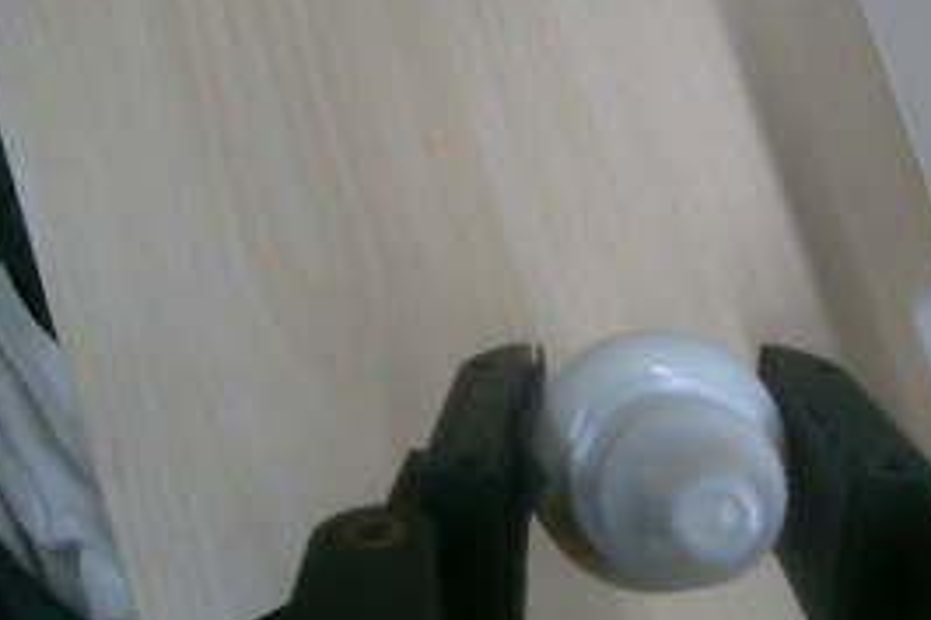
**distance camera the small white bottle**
3.1 in

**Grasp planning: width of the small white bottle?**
1.1 in

